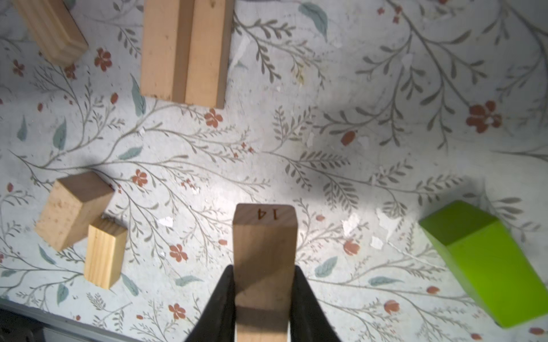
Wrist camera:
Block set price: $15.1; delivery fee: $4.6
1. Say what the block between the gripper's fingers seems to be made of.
Wood
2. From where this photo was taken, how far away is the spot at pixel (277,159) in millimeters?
I'd estimate 148 mm.
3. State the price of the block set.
The block set costs $15.1.
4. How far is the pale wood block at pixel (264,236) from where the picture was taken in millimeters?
Somewhere near 71 mm.
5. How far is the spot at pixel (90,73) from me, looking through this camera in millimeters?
The depth is 164 mm.
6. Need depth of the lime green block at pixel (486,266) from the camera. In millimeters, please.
Around 108 mm.
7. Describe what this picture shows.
A dark gripper at the bottom of the view is at a wooden block, with more wooden blocks and a green block lying around it on a pale surface with a leafy floral pattern.
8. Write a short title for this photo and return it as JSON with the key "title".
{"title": "Gripper and Blocks on a Floral Surface"}
